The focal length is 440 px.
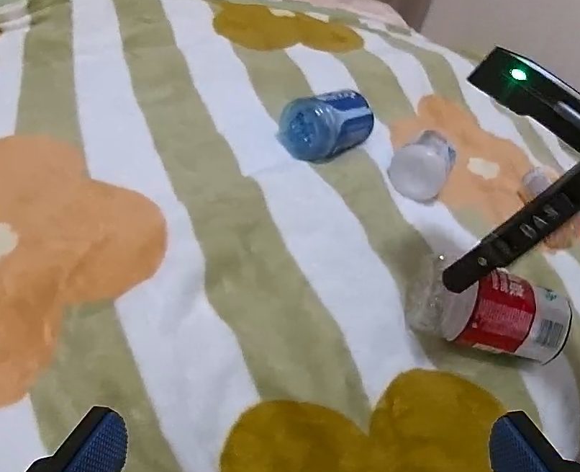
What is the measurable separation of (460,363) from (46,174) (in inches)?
15.18

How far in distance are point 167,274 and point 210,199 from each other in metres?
0.092

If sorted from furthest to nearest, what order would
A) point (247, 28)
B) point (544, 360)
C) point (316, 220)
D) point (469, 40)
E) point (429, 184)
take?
1. point (469, 40)
2. point (247, 28)
3. point (429, 184)
4. point (316, 220)
5. point (544, 360)

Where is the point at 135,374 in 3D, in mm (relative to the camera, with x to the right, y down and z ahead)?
(-94, 80, 248)

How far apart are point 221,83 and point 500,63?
1.244ft

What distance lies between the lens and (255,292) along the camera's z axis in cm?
31.6

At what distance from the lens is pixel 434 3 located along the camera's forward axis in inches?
45.18

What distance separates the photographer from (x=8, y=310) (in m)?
0.256

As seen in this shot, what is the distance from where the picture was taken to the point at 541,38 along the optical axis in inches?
34.38

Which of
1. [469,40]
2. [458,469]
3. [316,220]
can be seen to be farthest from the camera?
[469,40]

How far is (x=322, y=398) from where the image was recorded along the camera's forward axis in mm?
268

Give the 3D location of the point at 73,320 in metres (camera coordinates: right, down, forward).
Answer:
(-0.142, 0.051, 0.264)

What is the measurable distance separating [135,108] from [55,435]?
0.355 m

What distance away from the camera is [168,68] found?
521 mm

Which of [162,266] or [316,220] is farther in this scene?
[316,220]

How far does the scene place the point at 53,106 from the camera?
435mm

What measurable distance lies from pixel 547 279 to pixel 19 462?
481 millimetres

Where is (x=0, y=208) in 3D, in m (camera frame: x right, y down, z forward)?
(-0.241, -0.031, 0.317)

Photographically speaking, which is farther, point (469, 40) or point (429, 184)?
point (469, 40)

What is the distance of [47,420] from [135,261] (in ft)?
0.432

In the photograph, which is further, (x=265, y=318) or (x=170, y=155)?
(x=170, y=155)

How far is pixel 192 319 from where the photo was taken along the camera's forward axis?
28.6 cm

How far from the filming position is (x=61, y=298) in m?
0.273
